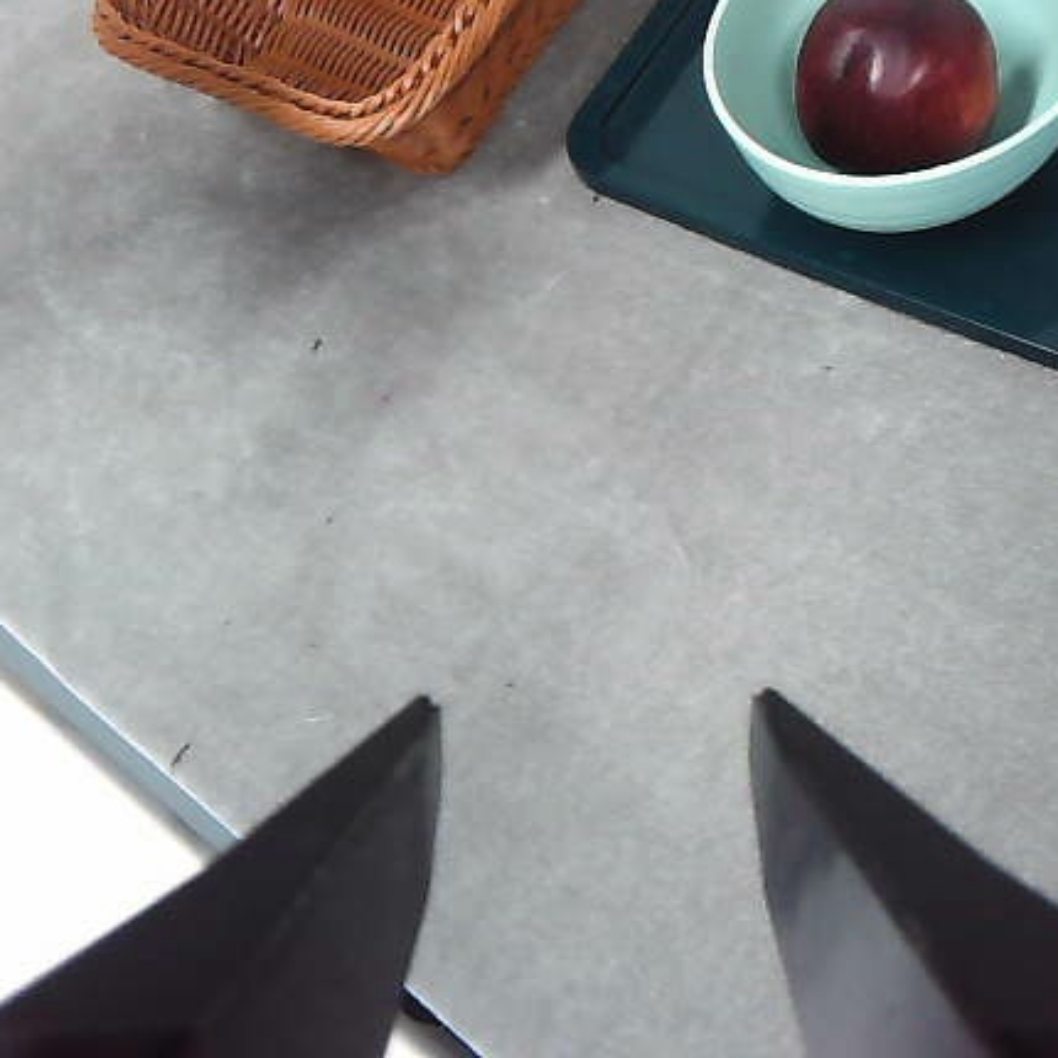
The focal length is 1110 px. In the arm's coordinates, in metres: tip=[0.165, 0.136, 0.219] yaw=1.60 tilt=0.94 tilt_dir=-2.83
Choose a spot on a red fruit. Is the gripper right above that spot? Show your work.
Red fruit: at (896, 72)
Going straight down, the gripper lands at: (856, 944)
Error right in the image ≈ 0.046 m
Error up in the image ≈ 0.231 m
Image right, in the arm's axes = (cos(yaw), sin(yaw)) = (cos(1.60), sin(1.60)) = (-0.029, 1.000)
Image up, in the arm's axes = (-sin(yaw), cos(yaw)) = (-1.000, -0.029)
Move = error right × image right + error up × image up = 0.046 × (-0.029, 1.000) + 0.231 × (-1.000, -0.029) = (-0.232, 0.039) m
New position = tip + move = (0.165, 0.136) + (-0.232, 0.039) = (-0.067, 0.175) m
Distance to move = √((-0.232)² + 0.039²) = 0.235 m
Lined up (within 0.02 m)? 0.235 ≥ 0.02, so no
